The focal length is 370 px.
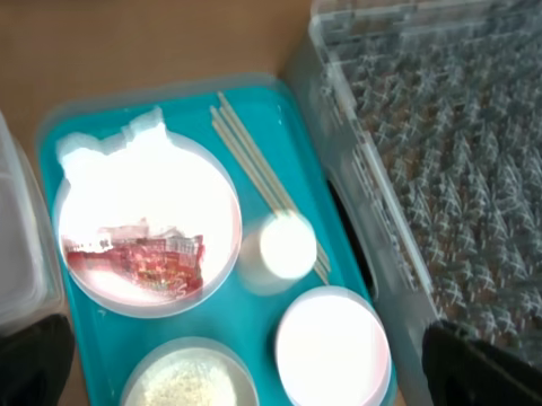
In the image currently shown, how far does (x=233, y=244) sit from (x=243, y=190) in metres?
0.068

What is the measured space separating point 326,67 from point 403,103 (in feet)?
0.572

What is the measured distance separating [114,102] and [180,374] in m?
0.304

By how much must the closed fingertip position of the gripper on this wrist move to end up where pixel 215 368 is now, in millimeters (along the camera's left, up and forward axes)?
(49, -129, 263)

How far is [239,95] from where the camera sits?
1.516 feet

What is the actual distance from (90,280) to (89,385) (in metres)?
0.094

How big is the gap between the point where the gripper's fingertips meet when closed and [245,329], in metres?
0.309

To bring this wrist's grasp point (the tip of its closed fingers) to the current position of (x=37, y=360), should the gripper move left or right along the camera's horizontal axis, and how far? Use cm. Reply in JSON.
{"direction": "left", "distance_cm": 4.4}

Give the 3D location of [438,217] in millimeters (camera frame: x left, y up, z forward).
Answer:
(-214, -18, 480)

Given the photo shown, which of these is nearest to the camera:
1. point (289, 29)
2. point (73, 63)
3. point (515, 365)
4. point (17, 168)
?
point (515, 365)

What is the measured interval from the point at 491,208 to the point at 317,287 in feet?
0.896

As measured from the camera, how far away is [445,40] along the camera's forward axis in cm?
55.5

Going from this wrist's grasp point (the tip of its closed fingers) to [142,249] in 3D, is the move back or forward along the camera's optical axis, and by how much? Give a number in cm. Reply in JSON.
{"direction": "forward", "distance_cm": 26.2}

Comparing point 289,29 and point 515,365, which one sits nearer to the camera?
point 515,365

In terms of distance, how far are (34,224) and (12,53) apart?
25.1 centimetres

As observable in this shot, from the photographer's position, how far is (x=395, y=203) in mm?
368

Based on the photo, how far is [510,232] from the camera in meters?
0.502

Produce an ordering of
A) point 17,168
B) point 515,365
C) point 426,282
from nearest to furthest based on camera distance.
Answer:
point 515,365, point 17,168, point 426,282

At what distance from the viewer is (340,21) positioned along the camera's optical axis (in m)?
0.426

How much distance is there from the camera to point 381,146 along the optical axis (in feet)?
1.589

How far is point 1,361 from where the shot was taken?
0.065 metres

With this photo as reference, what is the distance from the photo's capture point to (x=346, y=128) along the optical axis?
0.397 meters

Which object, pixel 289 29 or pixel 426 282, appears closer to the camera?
pixel 426 282

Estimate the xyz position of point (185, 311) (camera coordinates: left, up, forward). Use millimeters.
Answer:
(88, -112, 373)

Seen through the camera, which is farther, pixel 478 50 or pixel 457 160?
pixel 478 50

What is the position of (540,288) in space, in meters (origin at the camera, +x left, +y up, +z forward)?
(-0.338, -0.107, 0.476)

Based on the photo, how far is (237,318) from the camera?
0.387 metres
